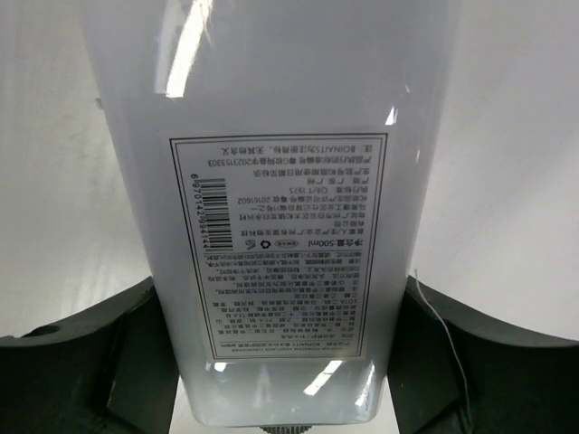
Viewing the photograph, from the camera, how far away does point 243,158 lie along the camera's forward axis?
0.074m

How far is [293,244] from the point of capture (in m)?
0.084

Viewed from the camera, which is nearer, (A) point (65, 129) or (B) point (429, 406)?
(B) point (429, 406)

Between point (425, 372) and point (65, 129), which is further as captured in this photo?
point (65, 129)

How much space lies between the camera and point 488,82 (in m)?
0.128

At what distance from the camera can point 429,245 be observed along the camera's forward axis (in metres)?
0.167

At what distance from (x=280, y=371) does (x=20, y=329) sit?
0.439 feet

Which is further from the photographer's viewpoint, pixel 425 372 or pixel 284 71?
pixel 425 372

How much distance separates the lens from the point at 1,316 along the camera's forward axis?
0.155 m

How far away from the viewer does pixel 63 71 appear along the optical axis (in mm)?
108

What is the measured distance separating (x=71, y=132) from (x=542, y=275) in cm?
23.1

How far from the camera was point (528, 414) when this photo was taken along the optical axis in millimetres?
56

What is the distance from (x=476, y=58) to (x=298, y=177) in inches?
3.63

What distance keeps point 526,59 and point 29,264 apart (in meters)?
0.207

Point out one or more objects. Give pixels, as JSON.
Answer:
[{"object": "clear black-capped bottle", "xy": [289, 180]}]

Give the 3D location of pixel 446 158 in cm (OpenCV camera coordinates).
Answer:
(6.3, -2.5, 14.3)

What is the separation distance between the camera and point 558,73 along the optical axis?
0.427 feet

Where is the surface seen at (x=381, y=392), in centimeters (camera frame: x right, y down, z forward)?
(3.0, 5.7, 11.6)
